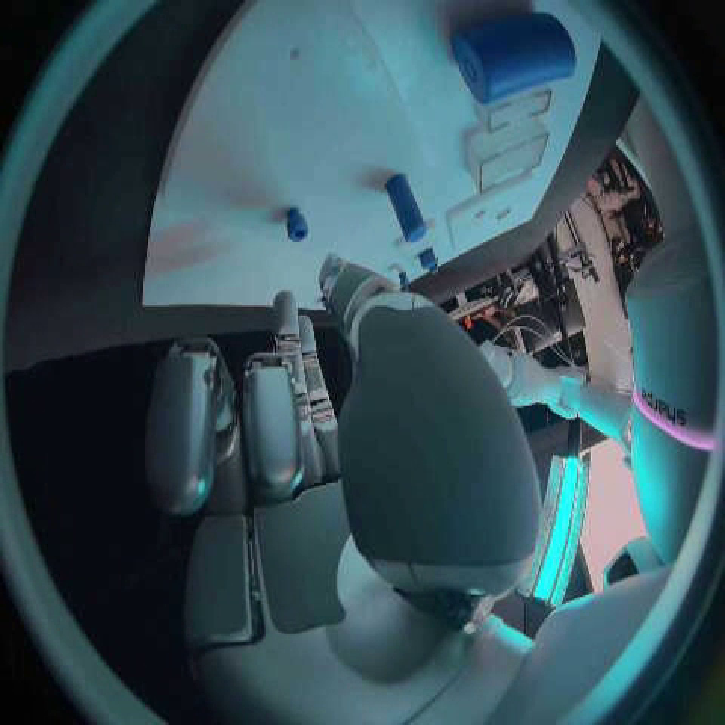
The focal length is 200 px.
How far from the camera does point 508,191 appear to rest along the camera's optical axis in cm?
15.6

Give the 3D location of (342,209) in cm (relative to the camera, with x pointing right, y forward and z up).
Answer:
(-1.1, 13.8, 9.4)

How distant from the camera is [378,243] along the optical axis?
0.687 feet

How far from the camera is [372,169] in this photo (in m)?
0.112

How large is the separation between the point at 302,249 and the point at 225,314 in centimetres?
13.5

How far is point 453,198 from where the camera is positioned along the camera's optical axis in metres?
0.167

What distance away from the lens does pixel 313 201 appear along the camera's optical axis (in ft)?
0.394

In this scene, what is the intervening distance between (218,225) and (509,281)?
1483 millimetres

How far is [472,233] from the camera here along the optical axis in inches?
9.49

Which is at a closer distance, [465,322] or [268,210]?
[268,210]

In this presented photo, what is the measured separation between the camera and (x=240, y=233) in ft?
0.385

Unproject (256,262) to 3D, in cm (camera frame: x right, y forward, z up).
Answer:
(-8.9, 15.7, 7.1)

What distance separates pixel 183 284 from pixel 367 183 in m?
0.163

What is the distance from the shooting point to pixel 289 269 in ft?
0.631

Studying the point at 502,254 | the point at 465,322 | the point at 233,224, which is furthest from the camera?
the point at 465,322

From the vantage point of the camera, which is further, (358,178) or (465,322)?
(465,322)

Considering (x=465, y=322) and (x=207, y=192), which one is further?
(x=465, y=322)

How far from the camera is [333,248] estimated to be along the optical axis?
7.34 inches

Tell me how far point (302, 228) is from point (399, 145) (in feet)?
0.249

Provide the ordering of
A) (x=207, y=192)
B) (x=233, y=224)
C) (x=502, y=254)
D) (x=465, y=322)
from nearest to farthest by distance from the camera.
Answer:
1. (x=207, y=192)
2. (x=233, y=224)
3. (x=502, y=254)
4. (x=465, y=322)

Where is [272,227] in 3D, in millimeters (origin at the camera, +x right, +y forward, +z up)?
(-61, 126, 78)

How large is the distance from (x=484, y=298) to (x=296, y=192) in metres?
1.714

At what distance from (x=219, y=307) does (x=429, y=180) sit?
23.6 centimetres
